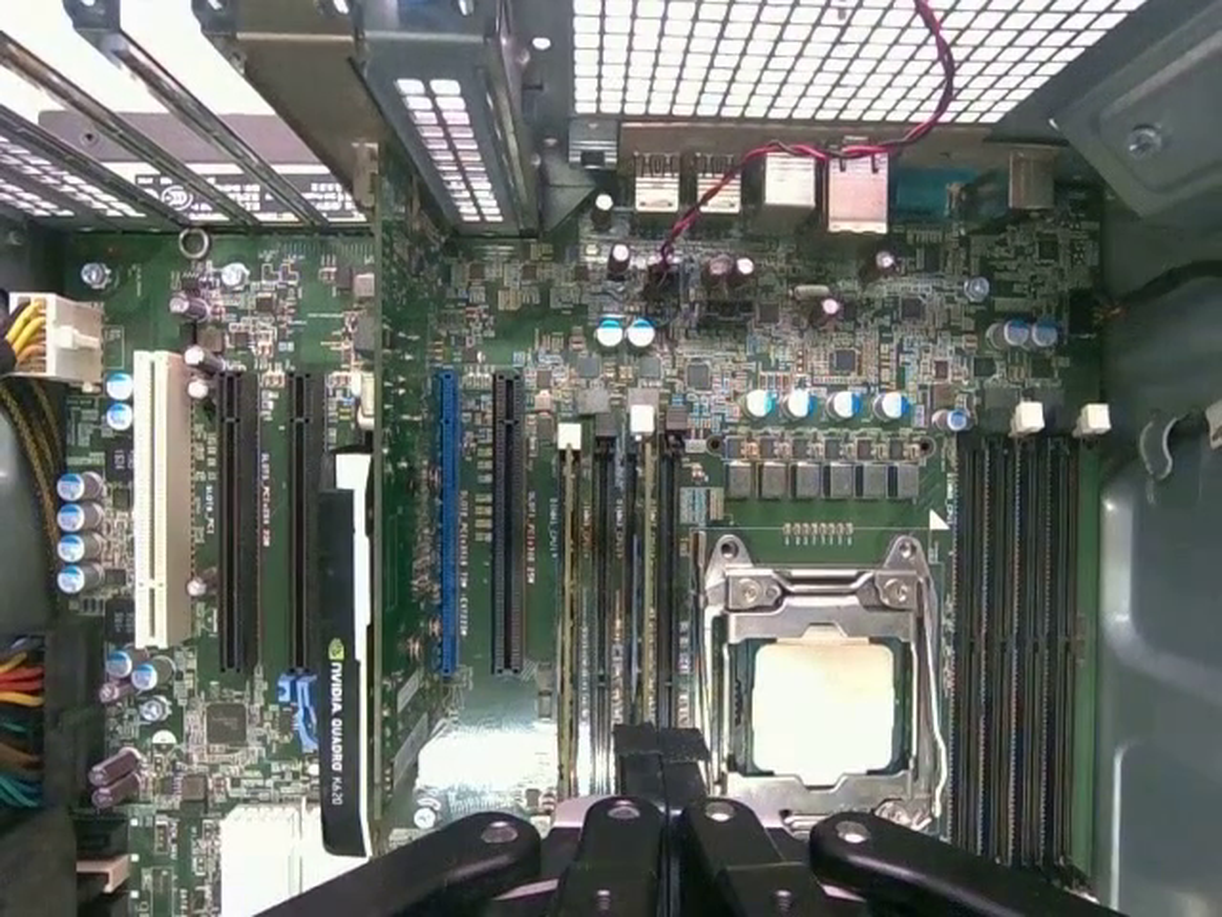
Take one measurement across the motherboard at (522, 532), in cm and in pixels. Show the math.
True size: about 29.7 cm
Endpoints: (100, 540), (1068, 522)
Size in pixels = sqrt((1068 - 100)^2 + (540 - 522)^2) = 968 px
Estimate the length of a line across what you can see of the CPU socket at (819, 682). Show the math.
True size: about 7.4 cm
Endpoints: (701, 682), (934, 682)
Size in pixels = 934 - 701 = 233 px
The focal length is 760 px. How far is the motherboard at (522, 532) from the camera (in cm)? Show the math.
Depth = focal length * true size / size in pixels = 760 * 29.7 / 968 = 23.3 cm
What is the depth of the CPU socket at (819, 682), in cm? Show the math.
Depth = focal length * true size / size in pixels = 760 * 7.4 / 233 = 24.1 cm
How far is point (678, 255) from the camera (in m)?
0.232
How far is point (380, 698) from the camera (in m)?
0.162
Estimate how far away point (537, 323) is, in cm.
23.2
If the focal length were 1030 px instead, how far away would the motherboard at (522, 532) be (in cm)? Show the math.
Depth = focal length * true size / size in pixels = 1030 * 29.7 / 968 = 31.6 cm
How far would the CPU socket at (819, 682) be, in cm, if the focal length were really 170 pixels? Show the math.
Depth = focal length * true size / size in pixels = 170 * 7.4 / 233 = 5.4 cm
